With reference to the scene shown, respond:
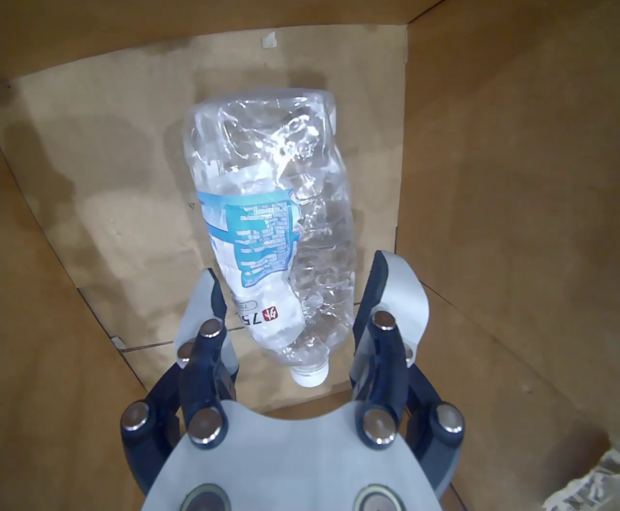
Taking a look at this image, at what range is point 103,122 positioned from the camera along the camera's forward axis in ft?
0.401

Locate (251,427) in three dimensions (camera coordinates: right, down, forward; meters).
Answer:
(-0.015, 0.045, 0.062)

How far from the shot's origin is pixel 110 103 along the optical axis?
0.391 feet

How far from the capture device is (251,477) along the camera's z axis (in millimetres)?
54

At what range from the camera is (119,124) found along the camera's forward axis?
12.5 centimetres

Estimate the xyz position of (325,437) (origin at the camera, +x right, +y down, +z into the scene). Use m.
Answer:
(0.005, 0.046, 0.061)

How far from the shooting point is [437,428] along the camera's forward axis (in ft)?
0.221

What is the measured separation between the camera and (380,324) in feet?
0.264

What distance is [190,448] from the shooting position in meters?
0.059

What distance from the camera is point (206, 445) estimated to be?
57 millimetres

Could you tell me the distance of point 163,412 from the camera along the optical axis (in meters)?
0.070

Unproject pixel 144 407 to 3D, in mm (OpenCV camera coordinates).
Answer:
(-49, 45, 69)

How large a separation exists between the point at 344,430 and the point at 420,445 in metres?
0.026
